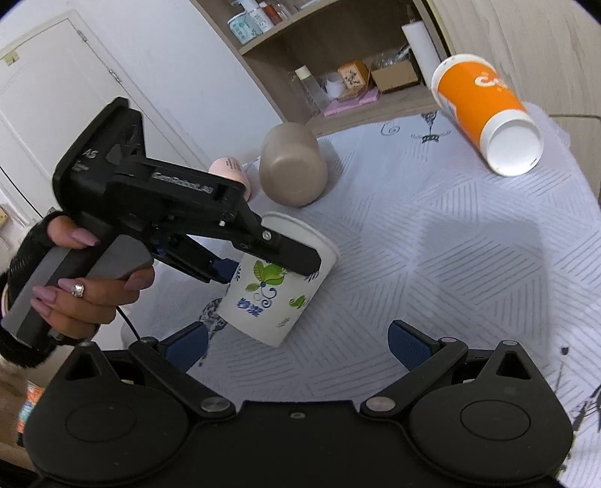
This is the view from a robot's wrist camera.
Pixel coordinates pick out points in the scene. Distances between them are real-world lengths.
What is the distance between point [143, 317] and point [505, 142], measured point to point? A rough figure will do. 19 inches
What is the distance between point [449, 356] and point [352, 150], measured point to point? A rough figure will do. 13 inches
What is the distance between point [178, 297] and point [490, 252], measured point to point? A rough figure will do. 14 inches
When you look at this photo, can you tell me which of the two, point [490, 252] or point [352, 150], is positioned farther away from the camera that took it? Point [352, 150]
